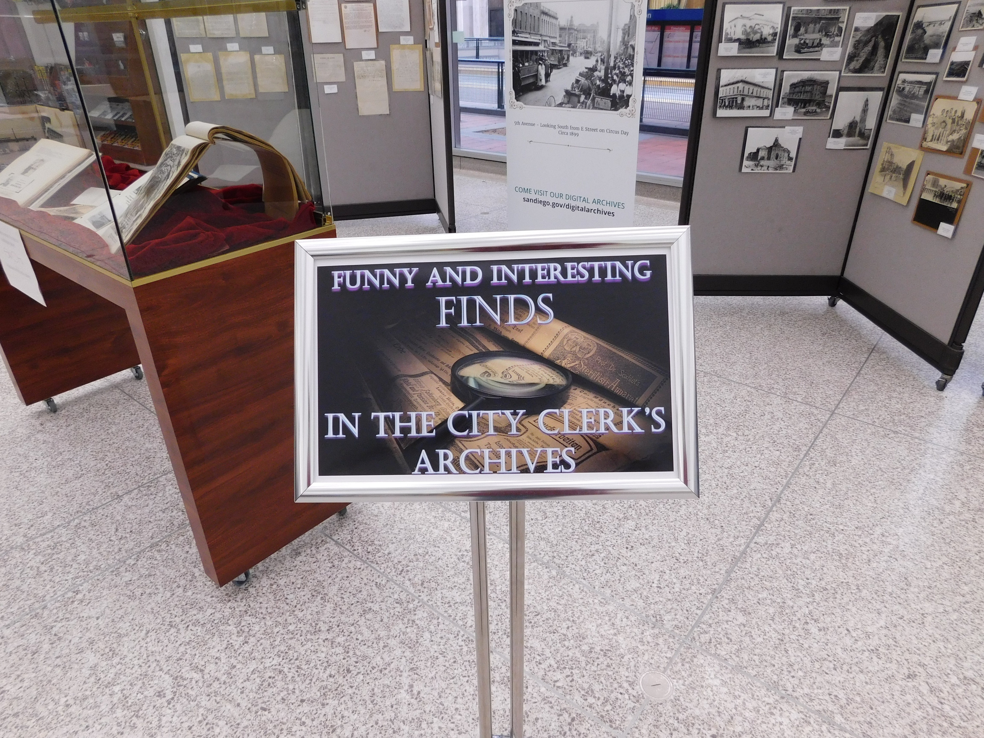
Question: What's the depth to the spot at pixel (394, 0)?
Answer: 4.30 meters

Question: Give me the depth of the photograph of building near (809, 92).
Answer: 2.99 meters

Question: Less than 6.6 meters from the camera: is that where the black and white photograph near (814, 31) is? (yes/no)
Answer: yes

